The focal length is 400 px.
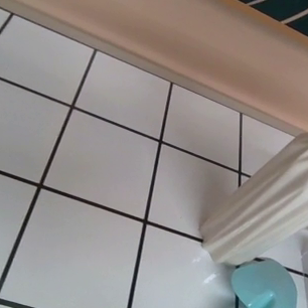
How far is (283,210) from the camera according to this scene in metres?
0.291

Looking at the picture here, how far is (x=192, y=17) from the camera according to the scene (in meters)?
0.472

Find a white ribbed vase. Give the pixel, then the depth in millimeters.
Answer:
(285, 193), 285 millimeters

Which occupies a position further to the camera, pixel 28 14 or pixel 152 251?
pixel 28 14

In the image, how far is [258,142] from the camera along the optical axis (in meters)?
0.497

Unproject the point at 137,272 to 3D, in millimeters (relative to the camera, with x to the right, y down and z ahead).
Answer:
(-14, 101, 339)

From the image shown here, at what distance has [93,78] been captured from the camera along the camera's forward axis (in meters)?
0.449

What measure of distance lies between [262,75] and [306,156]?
0.272 metres

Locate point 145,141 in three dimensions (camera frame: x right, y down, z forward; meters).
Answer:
(-0.009, -0.013, 0.425)

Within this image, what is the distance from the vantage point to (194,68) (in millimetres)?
527

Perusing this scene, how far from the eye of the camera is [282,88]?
524 millimetres

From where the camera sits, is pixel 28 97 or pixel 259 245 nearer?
pixel 259 245

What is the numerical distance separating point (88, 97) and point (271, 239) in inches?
9.32

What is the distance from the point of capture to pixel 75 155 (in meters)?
0.381

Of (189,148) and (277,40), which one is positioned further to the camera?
(277,40)

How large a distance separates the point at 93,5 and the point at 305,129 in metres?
0.332

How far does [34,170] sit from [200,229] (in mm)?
164

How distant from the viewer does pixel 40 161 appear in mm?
364
